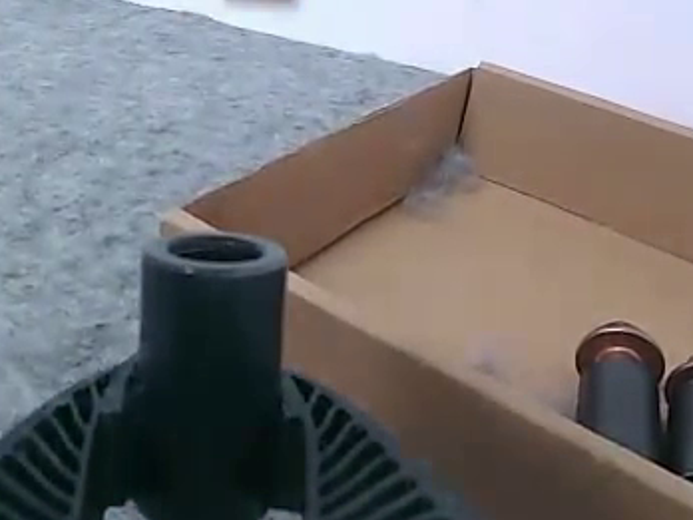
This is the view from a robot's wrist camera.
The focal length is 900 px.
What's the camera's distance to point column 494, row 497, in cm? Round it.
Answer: 19cm
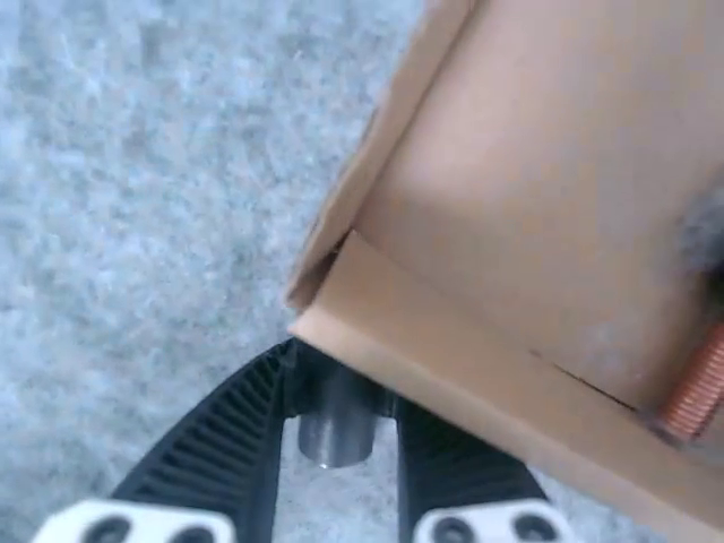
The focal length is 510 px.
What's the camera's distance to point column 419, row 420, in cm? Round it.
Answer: 10cm
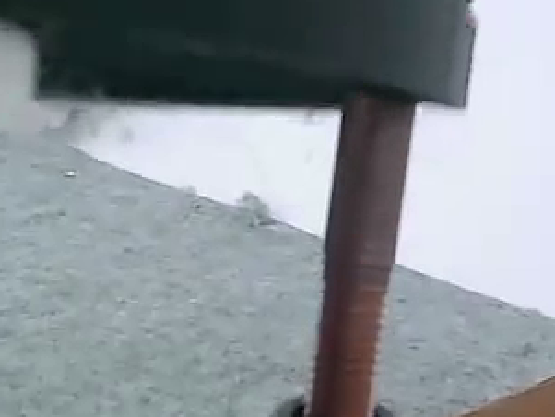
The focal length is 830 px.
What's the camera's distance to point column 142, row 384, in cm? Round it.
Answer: 34cm
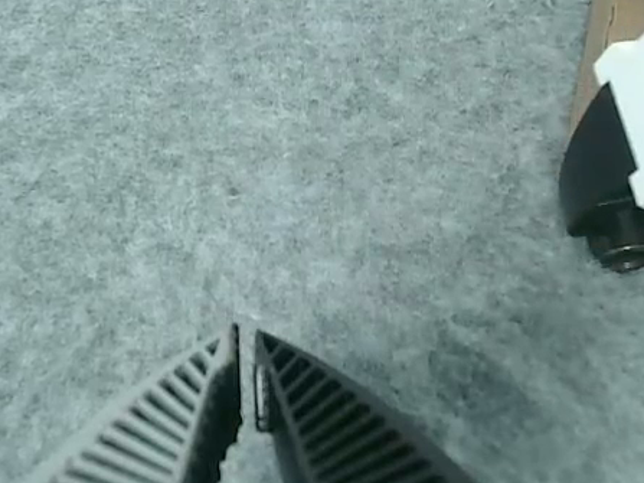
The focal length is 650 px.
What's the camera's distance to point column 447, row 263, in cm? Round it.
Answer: 20cm
